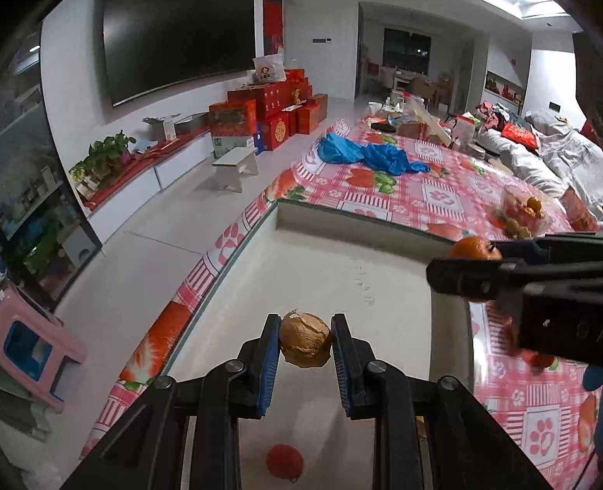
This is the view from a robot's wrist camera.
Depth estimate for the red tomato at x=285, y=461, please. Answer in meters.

0.108 meters.

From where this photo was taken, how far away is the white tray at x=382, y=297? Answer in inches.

8.3 inches.

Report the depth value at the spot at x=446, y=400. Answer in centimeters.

5.2 centimeters.

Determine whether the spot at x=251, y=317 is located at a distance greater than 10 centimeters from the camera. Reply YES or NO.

YES.

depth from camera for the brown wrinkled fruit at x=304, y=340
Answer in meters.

0.101 meters.

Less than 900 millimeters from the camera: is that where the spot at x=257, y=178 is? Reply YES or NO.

NO.

